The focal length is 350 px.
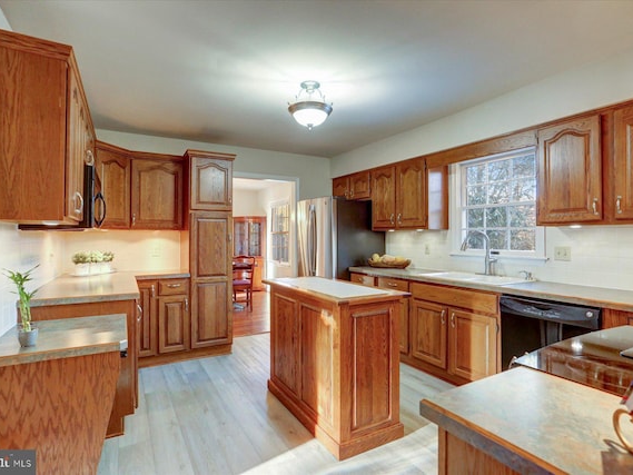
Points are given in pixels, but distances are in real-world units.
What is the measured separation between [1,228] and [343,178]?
393 centimetres

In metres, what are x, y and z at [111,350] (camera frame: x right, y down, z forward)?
(-0.97, 0.54, 1.64)

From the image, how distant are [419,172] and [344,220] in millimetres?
1046

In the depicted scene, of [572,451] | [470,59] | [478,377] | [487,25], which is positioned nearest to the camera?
[572,451]

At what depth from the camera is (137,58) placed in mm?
2391

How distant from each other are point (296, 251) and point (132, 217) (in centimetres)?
213

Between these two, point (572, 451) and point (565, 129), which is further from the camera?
point (565, 129)

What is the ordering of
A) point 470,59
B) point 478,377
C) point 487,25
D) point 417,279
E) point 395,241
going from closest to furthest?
point 487,25
point 470,59
point 478,377
point 417,279
point 395,241

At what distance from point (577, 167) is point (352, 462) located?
251 cm

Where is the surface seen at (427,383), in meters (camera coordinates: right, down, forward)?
(0.98, 1.28, 3.08)

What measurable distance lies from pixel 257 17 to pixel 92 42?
1.12m

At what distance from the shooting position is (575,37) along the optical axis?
215 cm

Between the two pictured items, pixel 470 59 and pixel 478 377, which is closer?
pixel 470 59

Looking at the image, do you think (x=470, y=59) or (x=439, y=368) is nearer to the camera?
(x=470, y=59)

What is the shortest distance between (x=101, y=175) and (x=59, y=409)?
8.63 feet

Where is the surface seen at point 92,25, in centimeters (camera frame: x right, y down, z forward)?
(-130, -123, 202)

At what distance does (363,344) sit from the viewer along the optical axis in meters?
2.11

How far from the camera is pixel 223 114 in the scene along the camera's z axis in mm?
3429

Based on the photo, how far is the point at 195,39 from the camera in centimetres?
215

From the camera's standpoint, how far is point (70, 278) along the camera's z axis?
10.5 ft

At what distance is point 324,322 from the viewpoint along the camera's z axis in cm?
219

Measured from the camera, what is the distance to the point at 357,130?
400cm

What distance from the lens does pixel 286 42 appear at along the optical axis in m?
2.18
